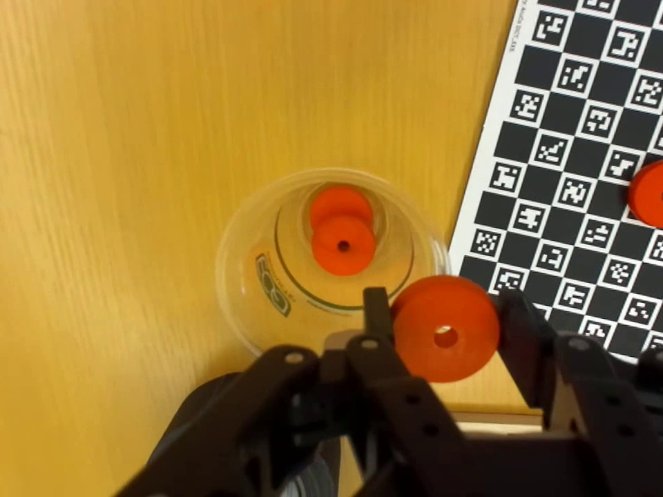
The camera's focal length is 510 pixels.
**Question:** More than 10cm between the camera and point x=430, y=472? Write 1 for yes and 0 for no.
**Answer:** 0

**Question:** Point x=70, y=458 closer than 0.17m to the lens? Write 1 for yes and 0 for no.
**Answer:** 0

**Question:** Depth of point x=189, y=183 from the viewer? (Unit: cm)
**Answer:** 30.8cm.

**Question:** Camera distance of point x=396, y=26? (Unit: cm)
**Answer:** 27.4cm.

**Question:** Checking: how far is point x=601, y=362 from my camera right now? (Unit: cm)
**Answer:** 11.6cm.

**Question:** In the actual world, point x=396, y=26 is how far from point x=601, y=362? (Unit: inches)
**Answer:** 8.6in.

